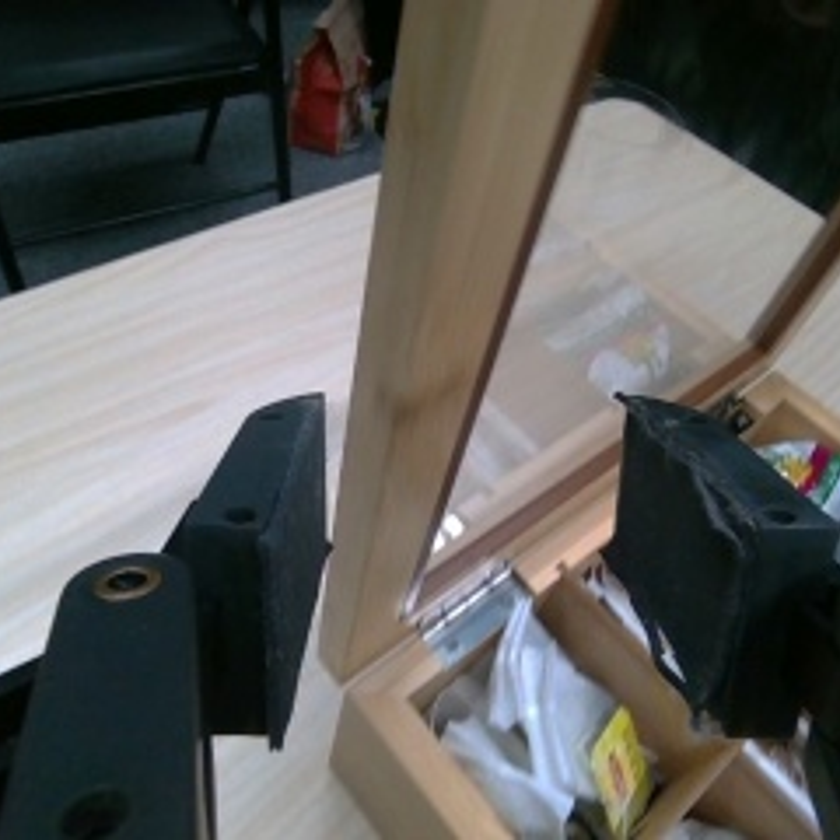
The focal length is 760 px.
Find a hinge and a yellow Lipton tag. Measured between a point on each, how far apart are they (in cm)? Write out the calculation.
Hinge: at (467, 621), depth: about 23.0 cm
Yellow Lipton tag: at (617, 757), depth: about 22.1 cm
Offset in the image plane: about 5.8 cm
Depth offset = 23.0 - 22.1 = 0.9 cm
Straight-line distance = sqrt(offset in the image plane^2 + depth offset^2) = sqrt(5.8^2 + 0.9^2) = 5.9 cm
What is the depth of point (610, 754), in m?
0.22
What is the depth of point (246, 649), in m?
0.08
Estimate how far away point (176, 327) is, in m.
0.39
